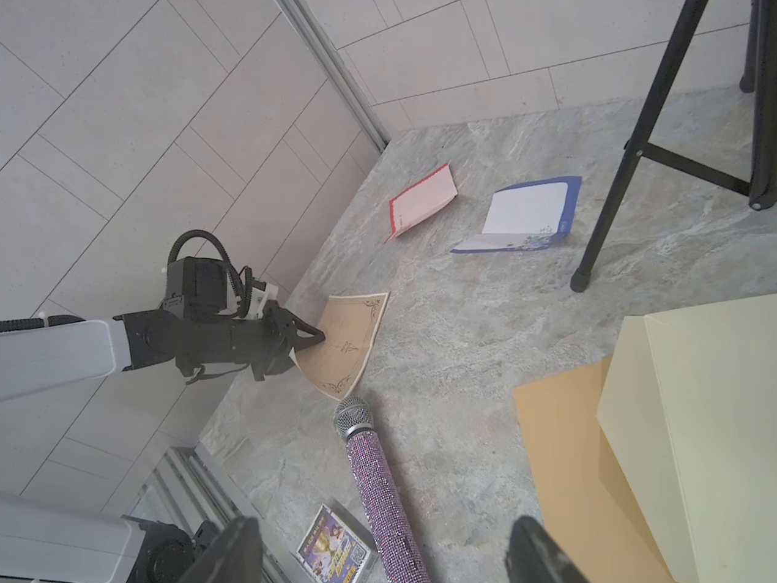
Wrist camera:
Question: By how much should the gripper move forward to bring its tips level with the brown envelope @ <595, 522>?
[A] 0.045 m
[B] 0.173 m
[C] 0.110 m
[D] 0.070 m
Answer: B

Question: distance left right from fingers to the brown envelope @ <595, 522>?
[A] right by 0.183 m
[B] left by 0.183 m
Answer: A

